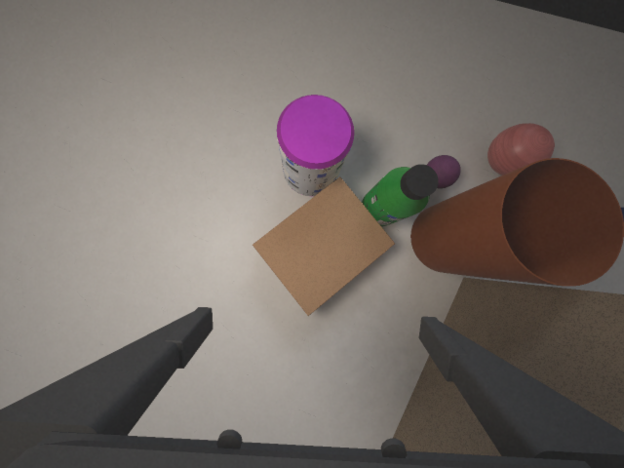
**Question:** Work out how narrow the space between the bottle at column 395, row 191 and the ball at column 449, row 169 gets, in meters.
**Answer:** 0.040

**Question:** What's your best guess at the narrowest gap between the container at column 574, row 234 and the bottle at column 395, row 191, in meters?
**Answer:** 0.023

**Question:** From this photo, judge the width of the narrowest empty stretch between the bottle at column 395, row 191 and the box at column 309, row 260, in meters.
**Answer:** 0.005

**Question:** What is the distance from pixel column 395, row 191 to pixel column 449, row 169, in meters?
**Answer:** 0.116

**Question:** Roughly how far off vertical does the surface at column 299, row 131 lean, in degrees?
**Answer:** 90

